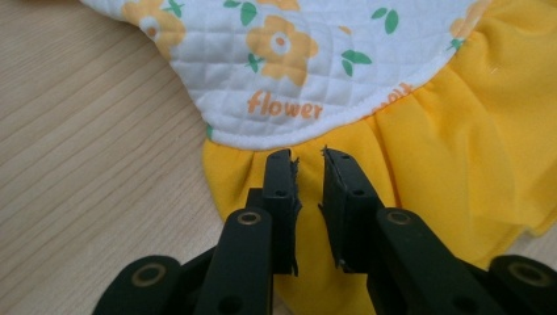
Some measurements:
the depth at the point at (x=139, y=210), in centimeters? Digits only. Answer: 11.3
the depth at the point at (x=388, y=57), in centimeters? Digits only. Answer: 12.8
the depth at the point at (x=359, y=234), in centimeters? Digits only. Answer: 7.4
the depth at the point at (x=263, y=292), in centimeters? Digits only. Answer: 4.8
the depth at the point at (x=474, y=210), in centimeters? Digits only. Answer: 10.8
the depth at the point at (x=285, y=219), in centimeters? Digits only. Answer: 7.4
